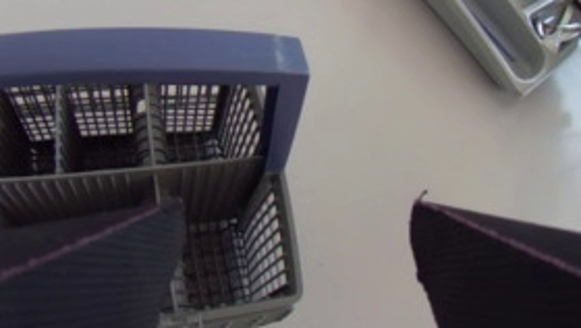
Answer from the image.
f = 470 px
What's the z-distance of the blue handle near [46, 65] from the camera? [cm] Maybe 12cm.
Find the depth of the spot at [368, 198]. [cm] 38cm or so.
If I'm looking through this camera, how far away is the spot at [403, 185]? [cm] The camera is 39cm from the spot at [403, 185].
